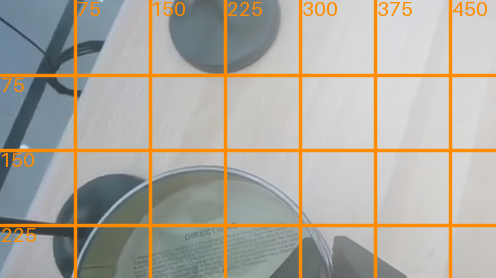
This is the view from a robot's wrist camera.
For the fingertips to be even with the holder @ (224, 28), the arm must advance 0.114 metres.
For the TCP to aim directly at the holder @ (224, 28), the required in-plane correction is 0.049 metres to the left and 0.076 metres up.
